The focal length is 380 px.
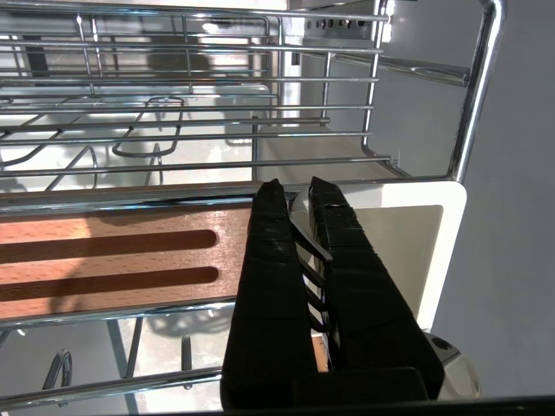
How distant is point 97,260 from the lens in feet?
0.438

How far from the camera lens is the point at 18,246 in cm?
12.6

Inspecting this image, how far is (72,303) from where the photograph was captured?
0.456ft

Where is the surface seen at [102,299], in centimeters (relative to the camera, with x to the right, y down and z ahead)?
(-6.6, 3.5, 14.1)

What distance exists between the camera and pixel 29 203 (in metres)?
0.125

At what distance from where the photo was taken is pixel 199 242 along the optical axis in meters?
0.138

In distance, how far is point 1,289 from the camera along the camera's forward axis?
13.3 cm

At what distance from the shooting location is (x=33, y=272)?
13.1 cm

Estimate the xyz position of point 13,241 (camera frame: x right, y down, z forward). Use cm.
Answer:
(-8.9, 1.1, 12.5)

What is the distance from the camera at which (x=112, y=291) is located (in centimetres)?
14.0
